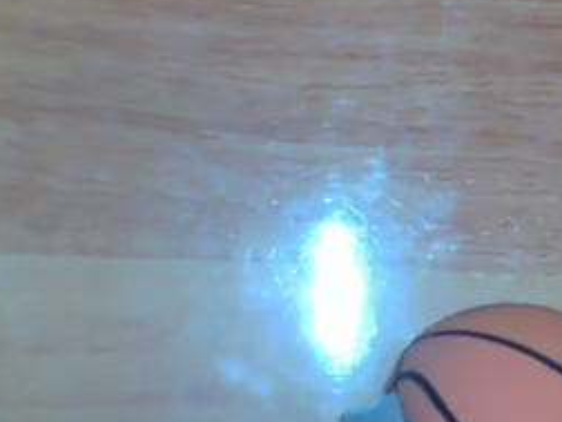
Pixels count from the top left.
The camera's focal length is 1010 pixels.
[request] How far into the scene is the spot at pixel (304, 360), counting from the camera?
[reply] approx. 24.4cm
[request] Range to the spot at pixel (68, 146)?
[reply] approx. 25.8cm
[request] So is the spot at pixel (143, 43) further from the camera than 60cm, would you say? (Y/N)
[reply] N
[request] Is the spot at pixel (400, 338) in excess of 10cm from the lens? (Y/N)
[reply] Y
[request] Please give distance of the spot at pixel (68, 146) from the spot at pixel (400, 338).
[reply] approx. 9.6cm
[request] Is the spot at pixel (522, 3) nearer than 40cm to the camera or not? (Y/N)
[reply] Y
